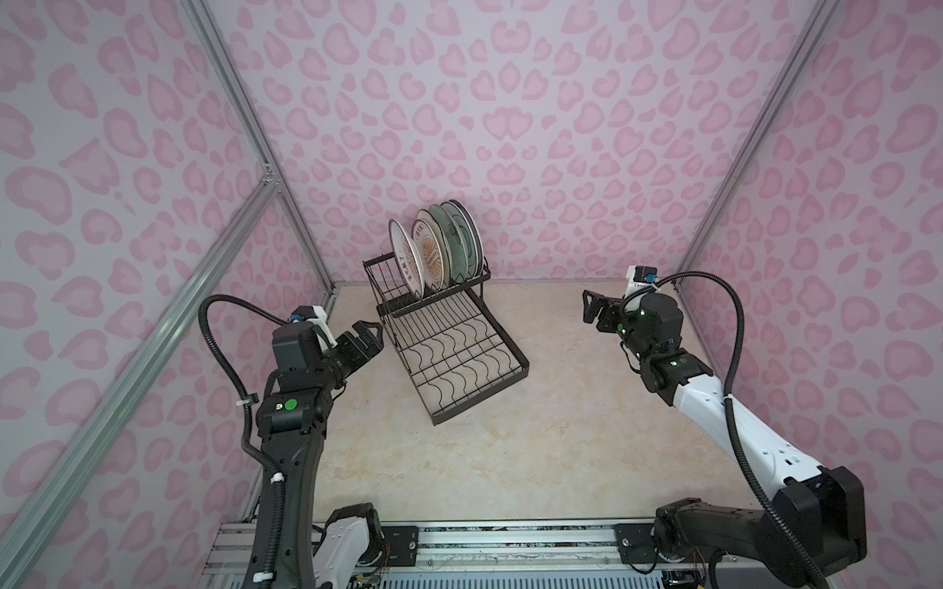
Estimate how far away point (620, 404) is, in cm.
95.1
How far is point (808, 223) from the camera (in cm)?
78.2
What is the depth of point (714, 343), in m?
1.105
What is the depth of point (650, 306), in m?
0.600
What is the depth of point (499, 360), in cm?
102.3
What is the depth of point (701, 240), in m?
1.117
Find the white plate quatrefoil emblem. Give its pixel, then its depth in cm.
(472, 268), 88.4 cm
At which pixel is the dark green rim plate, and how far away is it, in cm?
(480, 255), 85.6 cm
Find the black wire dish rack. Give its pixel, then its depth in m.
(466, 354), 1.035 m
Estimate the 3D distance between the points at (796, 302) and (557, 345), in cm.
55.8
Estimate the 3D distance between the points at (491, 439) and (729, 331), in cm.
73.9
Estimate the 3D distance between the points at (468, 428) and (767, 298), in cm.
80.3
